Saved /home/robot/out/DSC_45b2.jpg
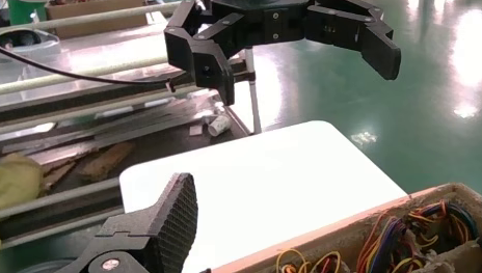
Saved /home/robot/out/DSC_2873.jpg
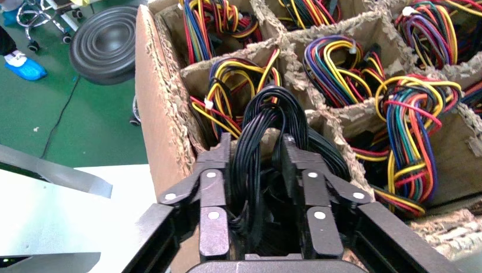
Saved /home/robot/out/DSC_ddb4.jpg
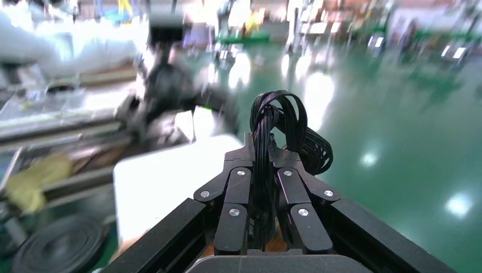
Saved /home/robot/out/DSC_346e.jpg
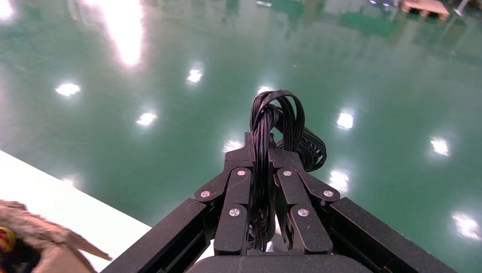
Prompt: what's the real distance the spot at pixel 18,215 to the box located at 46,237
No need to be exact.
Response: ~4 centimeters

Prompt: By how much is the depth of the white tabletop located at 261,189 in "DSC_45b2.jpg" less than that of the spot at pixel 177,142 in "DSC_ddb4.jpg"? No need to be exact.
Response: 71 centimeters

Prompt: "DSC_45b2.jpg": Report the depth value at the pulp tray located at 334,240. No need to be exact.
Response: ~49 centimeters

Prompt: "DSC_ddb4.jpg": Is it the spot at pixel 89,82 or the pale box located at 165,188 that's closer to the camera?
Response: the pale box located at 165,188

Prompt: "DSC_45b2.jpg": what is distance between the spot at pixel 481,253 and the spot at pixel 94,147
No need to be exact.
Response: ~156 centimeters

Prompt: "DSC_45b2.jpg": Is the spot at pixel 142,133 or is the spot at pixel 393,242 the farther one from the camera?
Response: the spot at pixel 142,133

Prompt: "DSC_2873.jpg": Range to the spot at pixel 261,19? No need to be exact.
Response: ~23 centimeters

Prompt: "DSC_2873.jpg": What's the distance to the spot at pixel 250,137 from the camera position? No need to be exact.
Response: ~13 centimeters

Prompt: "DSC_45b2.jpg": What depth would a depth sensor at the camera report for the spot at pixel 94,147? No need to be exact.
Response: ~180 centimeters

